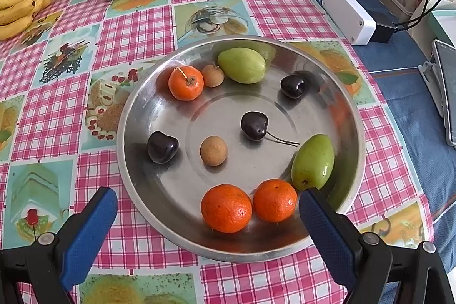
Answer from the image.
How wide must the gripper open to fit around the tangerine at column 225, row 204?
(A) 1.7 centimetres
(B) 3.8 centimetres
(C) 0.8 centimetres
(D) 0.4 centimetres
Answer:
B
